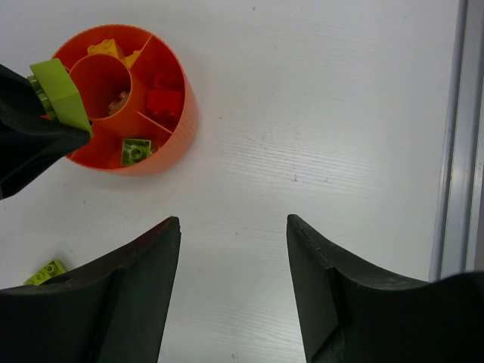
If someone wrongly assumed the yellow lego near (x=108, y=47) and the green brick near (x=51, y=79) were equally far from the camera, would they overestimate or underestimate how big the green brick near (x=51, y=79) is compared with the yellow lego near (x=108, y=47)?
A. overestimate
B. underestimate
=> A
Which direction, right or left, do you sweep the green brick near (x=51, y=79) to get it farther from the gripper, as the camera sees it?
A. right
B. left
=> B
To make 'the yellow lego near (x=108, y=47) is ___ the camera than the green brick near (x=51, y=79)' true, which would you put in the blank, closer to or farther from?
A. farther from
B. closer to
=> A
